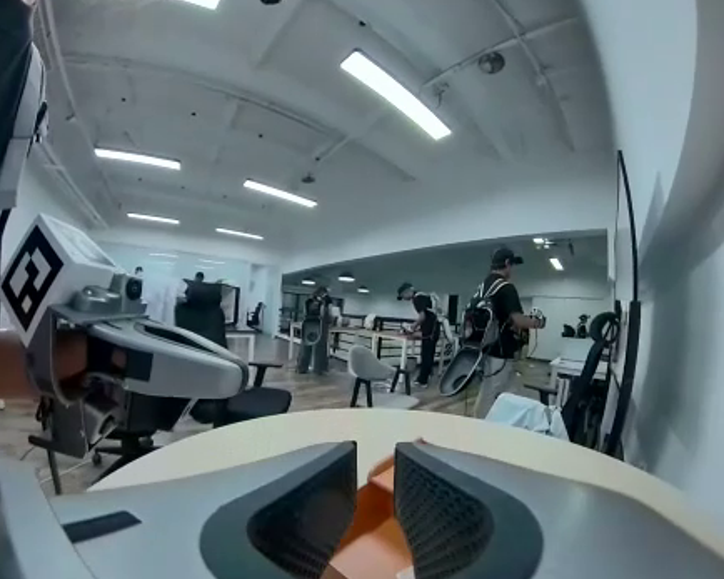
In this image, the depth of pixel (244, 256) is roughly 590 centimetres.
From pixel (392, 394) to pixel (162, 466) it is 166 centimetres.
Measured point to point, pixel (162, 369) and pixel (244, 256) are 644 centimetres apart.
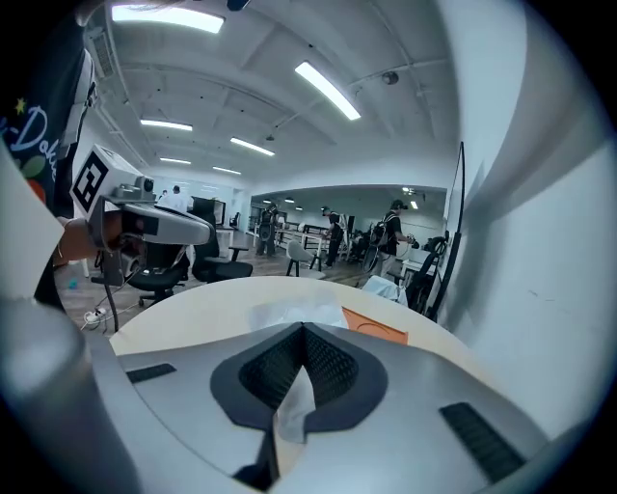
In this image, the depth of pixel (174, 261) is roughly 17 centimetres.
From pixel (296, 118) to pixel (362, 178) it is 207 centimetres.
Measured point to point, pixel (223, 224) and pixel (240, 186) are 364 centimetres apart.
